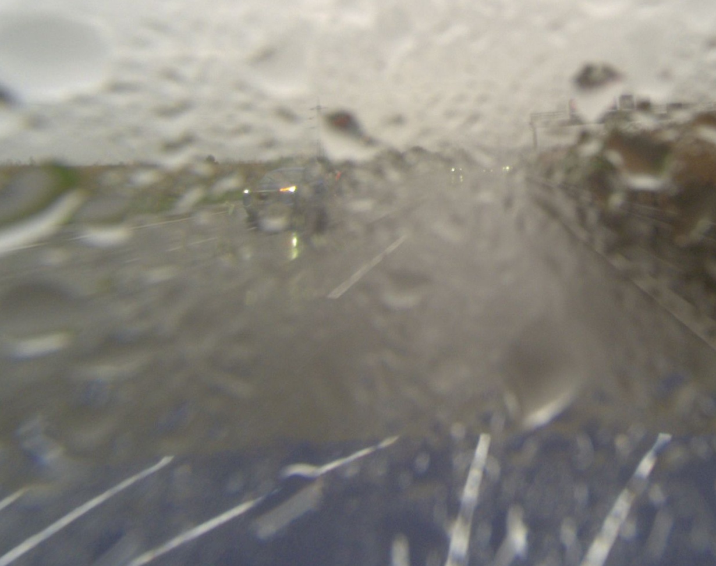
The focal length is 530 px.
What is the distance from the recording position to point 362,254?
34.7ft

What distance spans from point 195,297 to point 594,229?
8107 millimetres

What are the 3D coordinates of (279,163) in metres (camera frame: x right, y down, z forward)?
(-6.72, -10.78, 49.43)

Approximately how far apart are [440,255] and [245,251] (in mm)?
4509

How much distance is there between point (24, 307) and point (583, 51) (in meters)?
56.9

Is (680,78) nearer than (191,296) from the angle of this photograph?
No

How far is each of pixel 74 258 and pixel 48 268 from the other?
4.30 ft

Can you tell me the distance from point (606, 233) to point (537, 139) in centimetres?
5010

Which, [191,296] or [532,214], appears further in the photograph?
[532,214]

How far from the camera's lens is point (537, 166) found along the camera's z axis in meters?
31.9

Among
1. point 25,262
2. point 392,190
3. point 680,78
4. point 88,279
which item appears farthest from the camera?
point 680,78

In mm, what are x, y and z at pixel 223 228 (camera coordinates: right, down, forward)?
(-3690, -1685, 16764)

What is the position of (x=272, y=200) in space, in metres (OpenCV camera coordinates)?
(-2.64, -2.78, 18.45)

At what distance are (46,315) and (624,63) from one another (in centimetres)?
5832

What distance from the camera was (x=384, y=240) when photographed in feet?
39.8

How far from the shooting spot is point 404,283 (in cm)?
782

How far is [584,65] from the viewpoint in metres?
51.4

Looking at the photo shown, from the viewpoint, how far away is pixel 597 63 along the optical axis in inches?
1993

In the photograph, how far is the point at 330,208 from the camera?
20893mm

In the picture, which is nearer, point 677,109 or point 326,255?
point 326,255

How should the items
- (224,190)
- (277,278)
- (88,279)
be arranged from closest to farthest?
(277,278) → (88,279) → (224,190)

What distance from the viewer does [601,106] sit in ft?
171

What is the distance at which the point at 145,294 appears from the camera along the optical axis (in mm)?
8368
